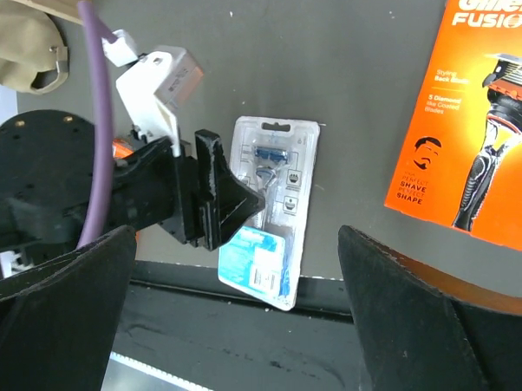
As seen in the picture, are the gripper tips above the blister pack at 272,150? No.
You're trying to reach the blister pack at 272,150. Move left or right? To reach the blister pack at 272,150, the hand has to go right.
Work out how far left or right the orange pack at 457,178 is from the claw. The off-center distance of the orange pack at 457,178 from the gripper centerline is 6.4 inches right.
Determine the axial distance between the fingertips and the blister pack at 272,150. Looking down the gripper's axis, the fingertips are behind the blister pack at 272,150 by 7.2 inches.
